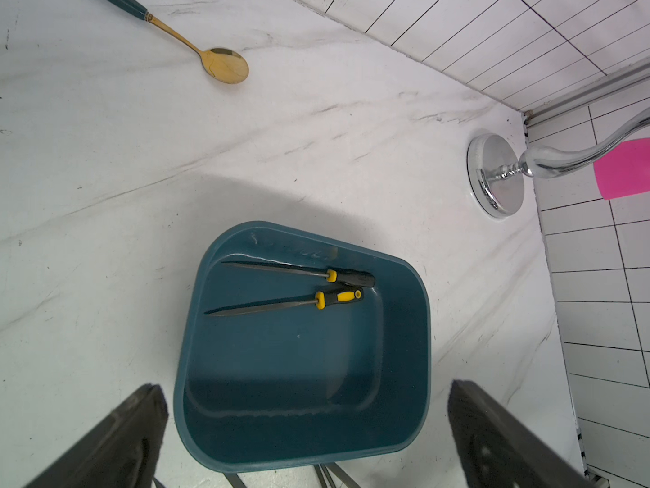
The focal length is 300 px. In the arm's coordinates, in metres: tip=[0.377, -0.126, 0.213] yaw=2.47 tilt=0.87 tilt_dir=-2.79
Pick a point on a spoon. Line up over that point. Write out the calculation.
Spoon: pixel (224, 65)
Going straight down, the gripper lands at: (176, 337)
Error right in the picture ≈ 0.024 m
Error up in the picture ≈ 0.256 m
Picture right, in the arm's axes = (cos(yaw), sin(yaw)) = (cos(2.47), sin(2.47)) = (-0.783, 0.622)
Picture up, in the arm's axes = (-sin(yaw), cos(yaw)) = (-0.622, -0.783)
Move = error right × picture right + error up × picture up = 0.024 × (-0.783, 0.622) + 0.256 × (-0.622, -0.783) = (-0.178, -0.186) m
Goal = tip + move = (0.377, -0.126) + (-0.178, -0.186) = (0.199, -0.312) m
Distance to move = √((-0.178)² + (-0.186)²) = 0.257 m
Lined up before moving (within 0.02 m)? 0.257 ≥ 0.02, so no
